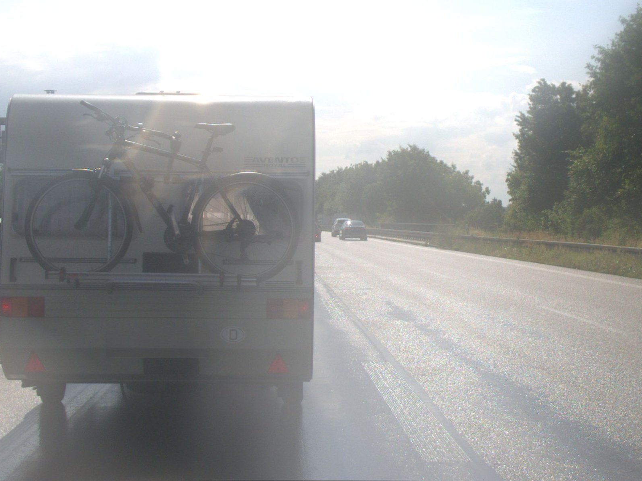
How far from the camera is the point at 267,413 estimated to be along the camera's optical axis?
917 cm

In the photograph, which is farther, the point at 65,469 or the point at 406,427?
the point at 406,427

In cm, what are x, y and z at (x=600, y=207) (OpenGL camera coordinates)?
(1183, 141, -5851)

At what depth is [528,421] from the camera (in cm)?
1051

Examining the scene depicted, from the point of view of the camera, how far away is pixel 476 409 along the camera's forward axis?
1126 cm

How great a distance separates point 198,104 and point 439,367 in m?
5.50

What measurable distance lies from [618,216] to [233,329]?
4906cm

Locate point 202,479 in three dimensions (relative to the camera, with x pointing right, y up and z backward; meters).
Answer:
(-0.70, -1.41, -8.11)

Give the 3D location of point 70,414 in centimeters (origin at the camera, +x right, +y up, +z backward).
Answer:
(-168, -116, -916)

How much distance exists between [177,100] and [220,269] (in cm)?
203

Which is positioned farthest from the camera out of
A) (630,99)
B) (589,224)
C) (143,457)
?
(589,224)

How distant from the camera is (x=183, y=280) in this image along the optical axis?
8.87 meters

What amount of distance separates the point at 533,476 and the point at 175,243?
2.74 m

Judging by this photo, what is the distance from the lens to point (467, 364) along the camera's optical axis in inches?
576

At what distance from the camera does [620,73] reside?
4796 centimetres

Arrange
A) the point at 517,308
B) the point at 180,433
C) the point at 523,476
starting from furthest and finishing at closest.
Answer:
the point at 517,308 > the point at 180,433 > the point at 523,476

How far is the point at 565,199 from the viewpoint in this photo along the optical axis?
229ft

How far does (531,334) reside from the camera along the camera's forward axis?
1847 cm

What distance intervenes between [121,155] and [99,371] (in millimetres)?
1454

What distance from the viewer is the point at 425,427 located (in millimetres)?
10085

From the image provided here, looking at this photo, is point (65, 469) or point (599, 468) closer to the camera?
point (599, 468)

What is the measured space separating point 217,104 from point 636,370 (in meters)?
6.40

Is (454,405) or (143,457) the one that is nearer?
(143,457)
